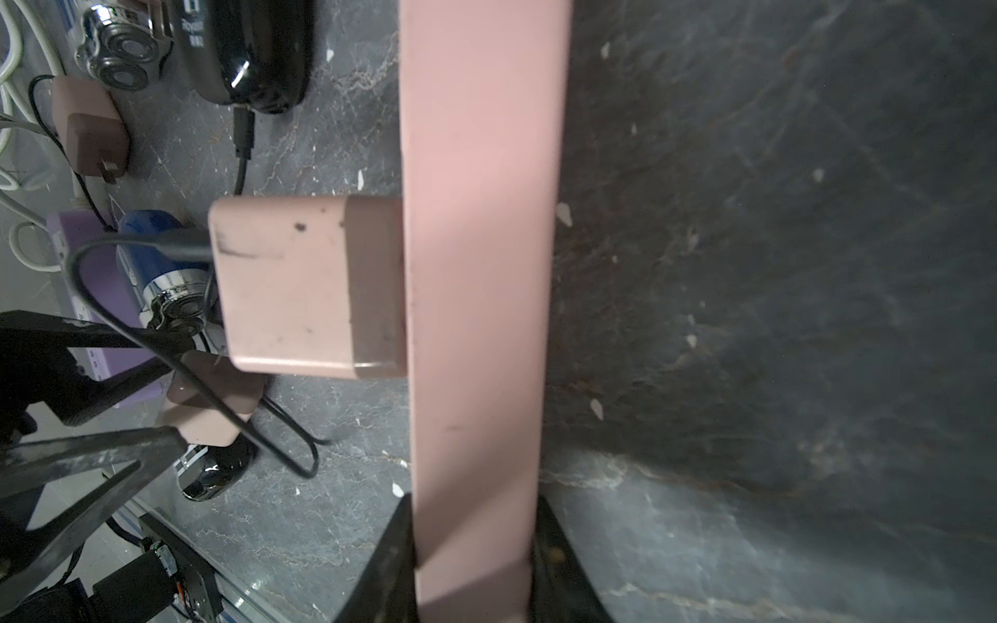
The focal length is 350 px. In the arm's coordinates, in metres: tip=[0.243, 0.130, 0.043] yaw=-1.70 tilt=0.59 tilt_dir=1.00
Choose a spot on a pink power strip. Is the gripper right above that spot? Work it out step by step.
Pink power strip: pixel (480, 217)
Spot straight below the gripper: (482, 510)
Error right in the image ~ 0.011 m
Error up in the image ~ 0.072 m
Image right, in the arm's axes = (cos(yaw), sin(yaw)) = (cos(-1.70), sin(-1.70)) = (-0.129, -0.992)
Image up, in the arm's axes = (-sin(yaw), cos(yaw)) = (0.992, -0.129)
Move = error right * image right + error up * image up = 0.011 * (-0.129, -0.992) + 0.072 * (0.992, -0.129) = (0.070, -0.020) m
New position = tip + move = (0.243, 0.130) + (0.070, -0.020) = (0.313, 0.110) m
Length of the move = sqrt(0.070**2 + (-0.020)**2) = 0.073 m
Lined up (within 0.02 m)? 0.073 >= 0.02, so no
